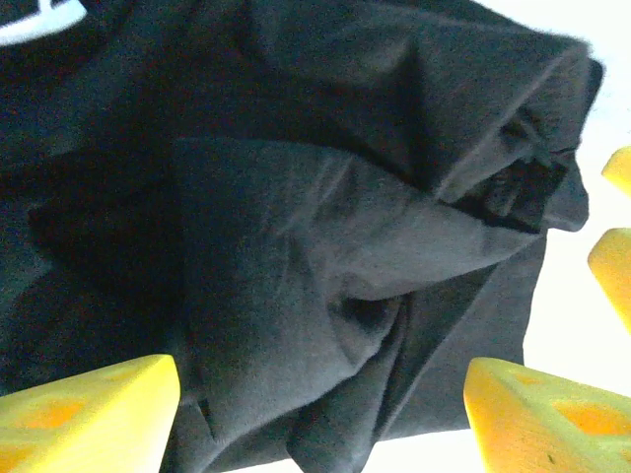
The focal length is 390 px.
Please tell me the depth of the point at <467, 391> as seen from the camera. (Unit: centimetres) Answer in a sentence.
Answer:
From where the picture was taken, the point at <467, 391> is about 9.3 centimetres away.
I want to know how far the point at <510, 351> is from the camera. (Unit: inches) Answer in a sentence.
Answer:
Measured from the camera, the point at <510, 351> is 10.0 inches away.
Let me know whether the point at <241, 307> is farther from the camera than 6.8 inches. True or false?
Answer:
False.
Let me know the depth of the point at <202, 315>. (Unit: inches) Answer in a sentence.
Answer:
The point at <202, 315> lies at roughly 4.0 inches from the camera.
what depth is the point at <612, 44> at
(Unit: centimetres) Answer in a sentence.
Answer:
The point at <612, 44> has a depth from the camera of 27.7 centimetres.
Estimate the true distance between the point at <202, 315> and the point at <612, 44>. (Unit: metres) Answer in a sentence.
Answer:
As the crow flies, the point at <202, 315> to the point at <612, 44> is 0.342 metres.
